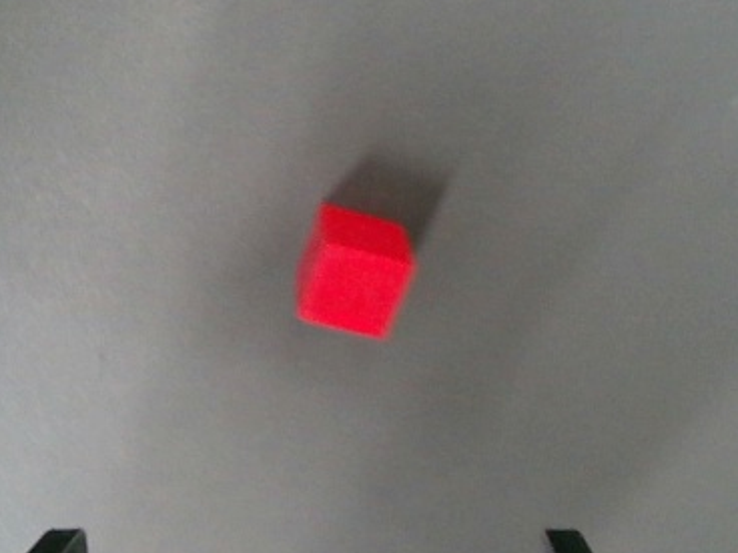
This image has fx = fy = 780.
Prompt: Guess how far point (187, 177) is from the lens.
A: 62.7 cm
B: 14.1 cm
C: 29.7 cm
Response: C

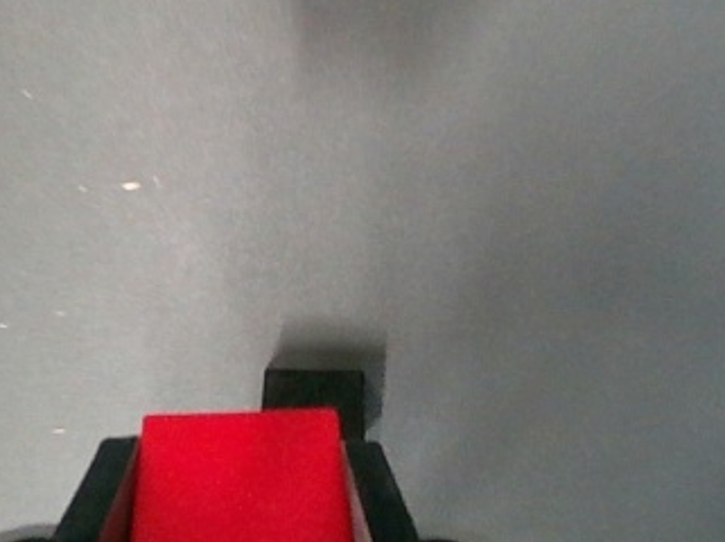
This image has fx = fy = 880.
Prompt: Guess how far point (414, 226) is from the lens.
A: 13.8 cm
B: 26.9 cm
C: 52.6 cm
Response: B

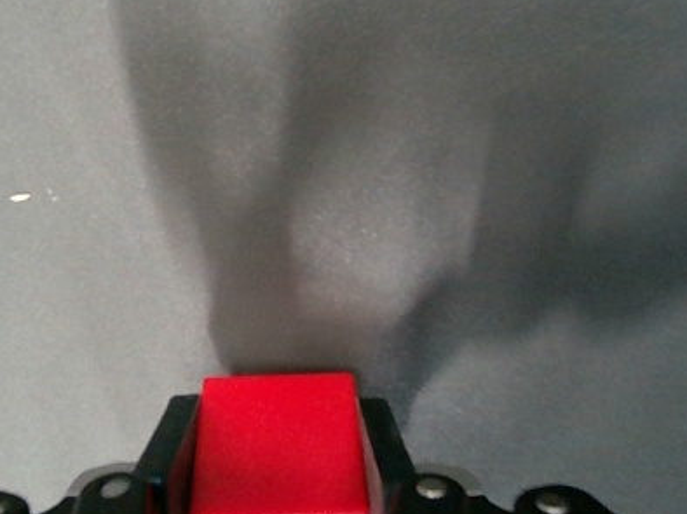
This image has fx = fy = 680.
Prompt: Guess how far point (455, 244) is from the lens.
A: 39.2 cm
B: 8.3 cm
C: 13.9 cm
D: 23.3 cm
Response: C

